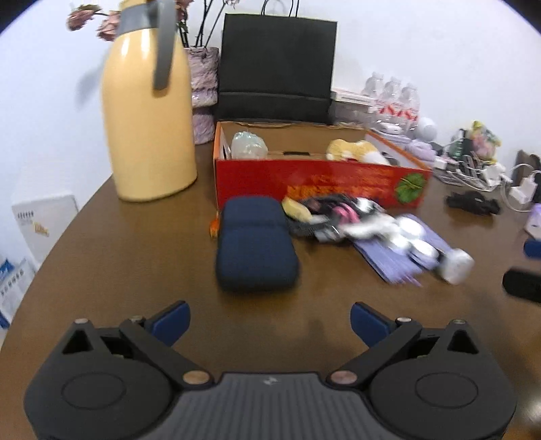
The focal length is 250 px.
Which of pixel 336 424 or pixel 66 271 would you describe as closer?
pixel 336 424

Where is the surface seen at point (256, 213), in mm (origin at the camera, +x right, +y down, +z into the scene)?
(-17, -32, 264)

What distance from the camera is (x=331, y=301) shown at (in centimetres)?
21.5

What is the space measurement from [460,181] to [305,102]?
0.47 m

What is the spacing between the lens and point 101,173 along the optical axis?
2.096 feet

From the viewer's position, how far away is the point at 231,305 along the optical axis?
0.674 feet

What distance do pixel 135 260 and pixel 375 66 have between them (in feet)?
2.42

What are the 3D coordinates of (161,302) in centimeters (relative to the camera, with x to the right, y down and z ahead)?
(-9.7, 5.1, 20.1)

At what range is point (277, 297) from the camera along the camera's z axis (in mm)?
216

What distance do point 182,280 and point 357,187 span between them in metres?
0.25

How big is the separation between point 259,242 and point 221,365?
113 millimetres

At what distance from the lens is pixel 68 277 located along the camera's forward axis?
0.678 feet

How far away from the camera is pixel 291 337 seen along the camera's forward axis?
185 millimetres

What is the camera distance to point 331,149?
0.44 m

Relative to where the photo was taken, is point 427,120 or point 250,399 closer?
point 250,399

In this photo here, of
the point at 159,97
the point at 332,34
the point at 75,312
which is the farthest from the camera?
the point at 332,34

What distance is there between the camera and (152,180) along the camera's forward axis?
31.5cm

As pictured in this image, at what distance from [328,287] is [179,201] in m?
0.23

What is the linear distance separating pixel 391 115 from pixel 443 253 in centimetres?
51.6

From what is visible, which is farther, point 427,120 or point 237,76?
point 427,120

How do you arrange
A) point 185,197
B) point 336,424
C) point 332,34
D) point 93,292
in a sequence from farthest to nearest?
point 332,34 → point 185,197 → point 93,292 → point 336,424

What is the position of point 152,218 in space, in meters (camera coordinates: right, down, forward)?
(-0.154, -0.033, 0.297)

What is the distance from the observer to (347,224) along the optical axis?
244 mm
